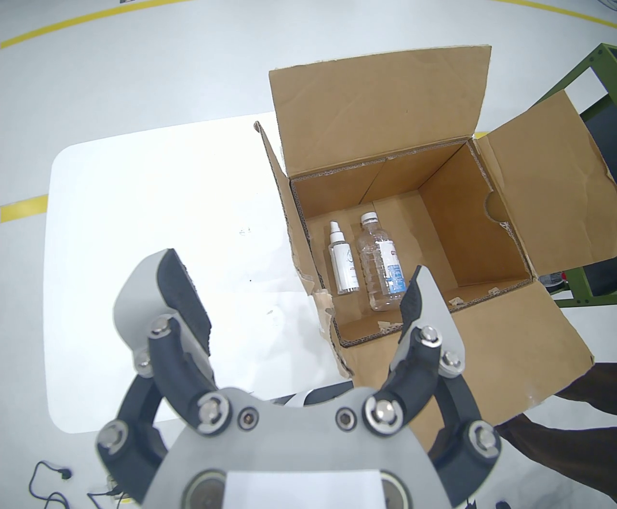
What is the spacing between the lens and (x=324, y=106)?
274mm

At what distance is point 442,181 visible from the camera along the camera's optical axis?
425 millimetres

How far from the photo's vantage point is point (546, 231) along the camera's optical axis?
292 millimetres

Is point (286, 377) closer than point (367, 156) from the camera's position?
No

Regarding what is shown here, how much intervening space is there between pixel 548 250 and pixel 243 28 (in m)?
1.945

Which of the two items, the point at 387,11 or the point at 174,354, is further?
the point at 387,11

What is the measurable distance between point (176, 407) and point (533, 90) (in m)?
2.467

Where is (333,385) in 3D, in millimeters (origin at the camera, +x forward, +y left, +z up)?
(431, -64, -246)

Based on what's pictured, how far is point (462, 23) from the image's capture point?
152.7 centimetres

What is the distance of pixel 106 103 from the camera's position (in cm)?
120.9

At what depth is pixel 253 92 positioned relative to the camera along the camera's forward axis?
50.24 inches

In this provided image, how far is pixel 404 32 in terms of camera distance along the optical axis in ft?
4.759

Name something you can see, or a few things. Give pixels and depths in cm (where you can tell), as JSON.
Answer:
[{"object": "spray bottle", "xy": [344, 261], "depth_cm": 41.6}, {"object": "clear bottle", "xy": [382, 265]}, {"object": "box", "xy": [467, 231], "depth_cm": 40.1}]

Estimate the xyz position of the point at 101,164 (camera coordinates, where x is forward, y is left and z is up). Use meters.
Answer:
(0.478, 0.433, 0.201)

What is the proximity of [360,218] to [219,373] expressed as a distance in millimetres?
400

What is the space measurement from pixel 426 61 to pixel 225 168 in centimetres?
39.1

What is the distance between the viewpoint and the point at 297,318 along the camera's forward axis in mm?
433

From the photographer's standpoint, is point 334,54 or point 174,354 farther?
point 334,54
